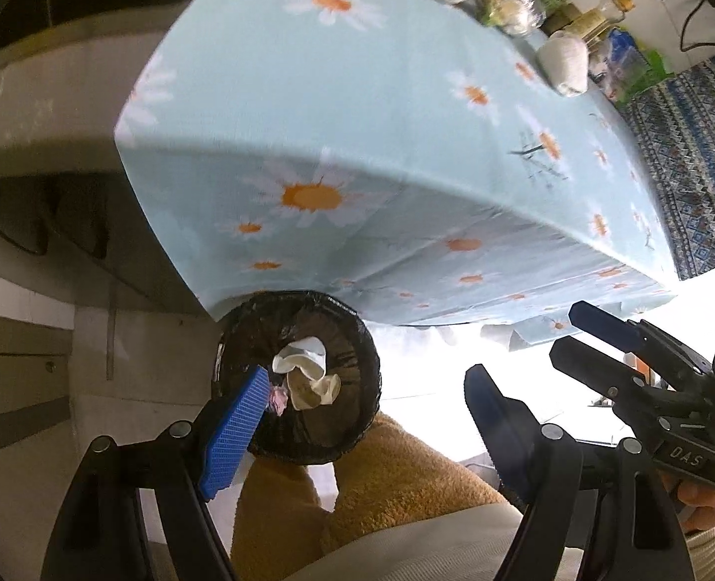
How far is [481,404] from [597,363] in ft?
0.238

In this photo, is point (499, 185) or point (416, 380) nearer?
point (499, 185)

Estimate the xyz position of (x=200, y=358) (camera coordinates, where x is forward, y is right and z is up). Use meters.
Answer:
(0.793, -0.456, -0.197)

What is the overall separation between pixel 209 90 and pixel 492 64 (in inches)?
7.83

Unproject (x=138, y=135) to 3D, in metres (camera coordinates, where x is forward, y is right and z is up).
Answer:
(0.073, -0.073, 0.051)

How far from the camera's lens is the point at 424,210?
13.9 cm

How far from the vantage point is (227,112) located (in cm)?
8.6

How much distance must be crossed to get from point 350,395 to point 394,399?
62.0 centimetres

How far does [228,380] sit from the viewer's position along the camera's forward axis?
0.376m

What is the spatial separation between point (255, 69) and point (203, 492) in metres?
0.140

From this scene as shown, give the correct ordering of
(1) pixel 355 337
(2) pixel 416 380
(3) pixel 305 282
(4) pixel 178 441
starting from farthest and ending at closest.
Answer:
(2) pixel 416 380, (1) pixel 355 337, (3) pixel 305 282, (4) pixel 178 441

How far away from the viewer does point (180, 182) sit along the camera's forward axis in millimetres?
102

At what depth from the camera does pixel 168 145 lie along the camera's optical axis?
0.080m

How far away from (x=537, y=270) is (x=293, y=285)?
0.257 metres

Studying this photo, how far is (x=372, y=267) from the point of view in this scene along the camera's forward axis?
0.820 ft

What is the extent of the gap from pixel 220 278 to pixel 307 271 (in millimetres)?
82

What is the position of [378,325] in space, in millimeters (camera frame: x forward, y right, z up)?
(1054, 72, -119)

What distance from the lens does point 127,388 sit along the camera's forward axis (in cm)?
68.1

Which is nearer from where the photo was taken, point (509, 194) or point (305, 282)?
point (509, 194)

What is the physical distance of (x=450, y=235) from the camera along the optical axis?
171mm

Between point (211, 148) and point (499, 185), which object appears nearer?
point (211, 148)

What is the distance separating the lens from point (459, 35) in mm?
160

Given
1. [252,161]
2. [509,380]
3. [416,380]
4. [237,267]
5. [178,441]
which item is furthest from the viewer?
[509,380]
